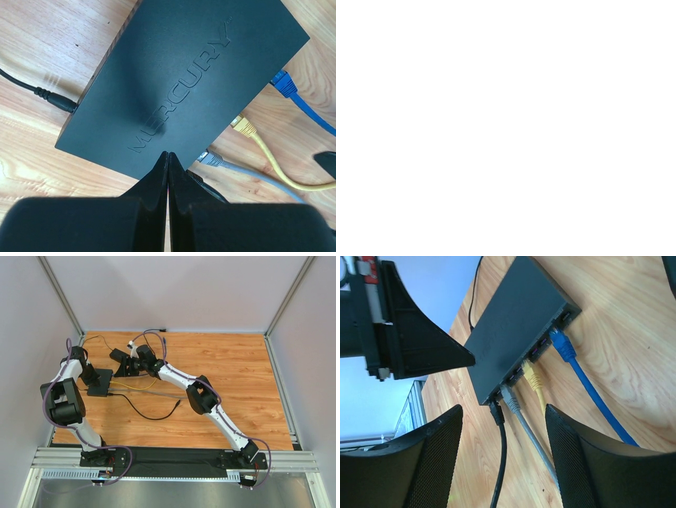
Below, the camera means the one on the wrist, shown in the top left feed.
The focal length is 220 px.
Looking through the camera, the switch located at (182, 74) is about 5.4 in away.
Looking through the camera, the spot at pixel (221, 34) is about 5.0 in away.
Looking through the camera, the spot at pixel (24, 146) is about 6.9 in away.
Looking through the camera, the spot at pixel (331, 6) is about 6.1 in away.
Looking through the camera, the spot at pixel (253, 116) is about 7.8 in away.
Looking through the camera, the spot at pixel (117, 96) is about 5.4 in away.
